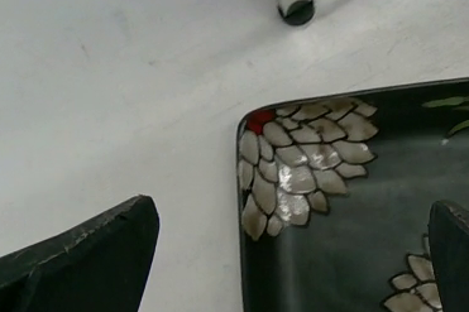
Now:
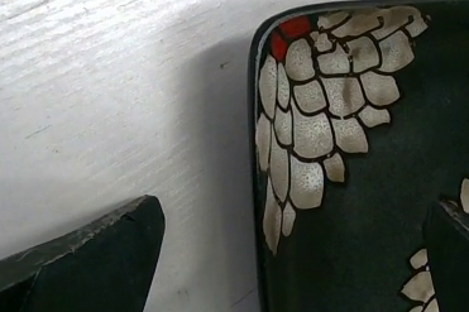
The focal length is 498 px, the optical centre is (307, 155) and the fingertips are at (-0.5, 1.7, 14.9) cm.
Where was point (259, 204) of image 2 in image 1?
[240, 207]
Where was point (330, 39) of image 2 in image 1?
[294, 121]
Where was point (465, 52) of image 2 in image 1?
[436, 123]
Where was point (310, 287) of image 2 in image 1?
[294, 276]
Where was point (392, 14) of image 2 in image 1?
[334, 103]
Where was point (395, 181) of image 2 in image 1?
[375, 216]
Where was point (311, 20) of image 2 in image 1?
[273, 112]
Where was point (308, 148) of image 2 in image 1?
[293, 186]
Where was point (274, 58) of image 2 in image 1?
[254, 132]
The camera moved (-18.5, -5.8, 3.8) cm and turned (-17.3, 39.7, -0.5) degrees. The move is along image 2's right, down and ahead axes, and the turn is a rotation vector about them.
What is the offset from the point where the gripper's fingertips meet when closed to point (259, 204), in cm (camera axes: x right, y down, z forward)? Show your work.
In image 1: (240, 207)
Lens distortion: small
Without the rotation = (240, 207) rotated by (17.3, -39.7, 0.5) degrees = (-244, 33)
Disparity in x = -244 − 259 = -503 px
Pixels from centre = -244 − 307 = -551 px
Depth = (focal length × move right − pixels from centre × move ahead) / disparity = (498 × (-18.5) − (-551) × 3.8) / (-503) = (-9213 − (-2093.8)) / (-503) = -7119.2 / (-503) = 14.2 cm
Right of the camera = (x − centre x) × depth / focal length = (259 − 307) × 14.2 / 498 = -1.4 cm
Down from the camera = (y − centre y) × depth / focal length = (204 − 155) × 14.2 / 498 = 1.4 cm
Offset = (right, down, depth) − fingertips = (-1.4, 1.4, 14.2) − (-0.5, 1.7, 14.9) = (-0.9, -0.3, -0.7) cm
If I closed now, would that point be between the fingertips? yes
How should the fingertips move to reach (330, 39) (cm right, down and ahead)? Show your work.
In image 1: (294, 121)
Lens distortion: small
Without the rotation = (294, 121) rotated by (17.3, -39.7, 0.5) degrees = (-153, -89)
Disparity in x = -153 − 330 = -483 px
Pixels from centre = -153 − 307 = -460 px
Depth = (focal length × move right − pixels from centre × move ahead) / disparity = (498 × (-18.5) − (-460) × 3.8) / (-483) = (-9213 − (-1748)) / (-483) = -7465 / (-483) = 15.5 cm
Right of the camera = (x − centre x) × depth / focal length = (330 − 307) × 15.5 / 498 = 0.7 cm
Down from the camera = (y − centre y) × depth / focal length = (39 − 155) × 15.5 / 498 = -3.6 cm
Offset = (right, down, depth) − fingertips = (0.7, -3.6, 15.5) − (-0.5, 1.7, 14.9) = (1.2, -5.3, 0.6) cm
If I closed now, would that point be between the fingertips? no
